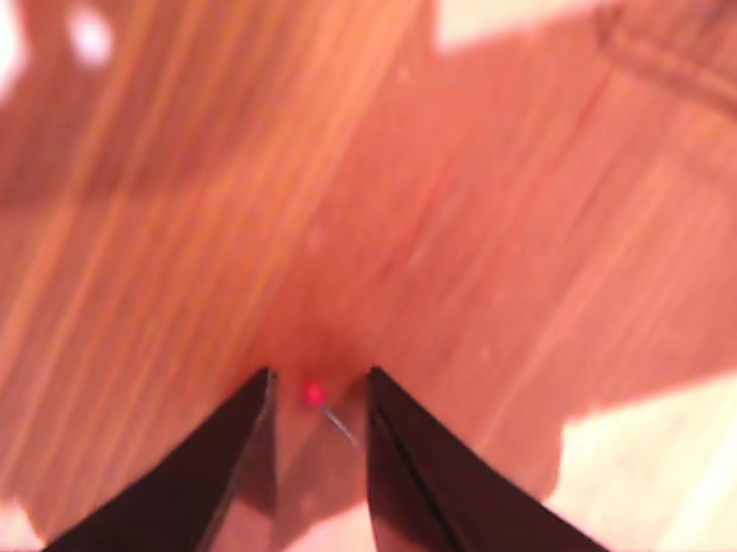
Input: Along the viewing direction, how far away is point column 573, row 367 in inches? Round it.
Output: 6
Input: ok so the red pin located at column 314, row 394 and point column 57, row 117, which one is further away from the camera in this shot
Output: red pin located at column 314, row 394
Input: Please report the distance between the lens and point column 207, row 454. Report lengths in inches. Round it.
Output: 4
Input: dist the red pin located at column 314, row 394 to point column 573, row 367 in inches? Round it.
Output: 2
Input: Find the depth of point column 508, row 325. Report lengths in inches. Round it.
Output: 5
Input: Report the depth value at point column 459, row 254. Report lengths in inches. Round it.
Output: 5
